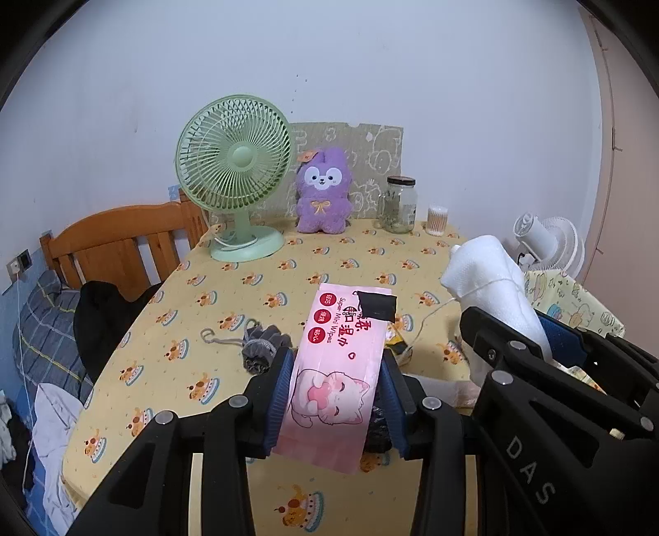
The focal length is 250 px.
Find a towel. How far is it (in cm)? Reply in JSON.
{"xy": [489, 276], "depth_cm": 11.3}
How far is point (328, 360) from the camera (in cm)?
11.1
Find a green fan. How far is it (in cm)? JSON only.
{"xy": [234, 182], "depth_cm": 37.7}
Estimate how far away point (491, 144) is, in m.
0.60
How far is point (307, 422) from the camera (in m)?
0.10
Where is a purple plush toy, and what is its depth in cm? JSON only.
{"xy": [323, 191], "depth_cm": 57.1}
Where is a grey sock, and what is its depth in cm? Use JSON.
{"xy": [264, 346], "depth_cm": 24.8}
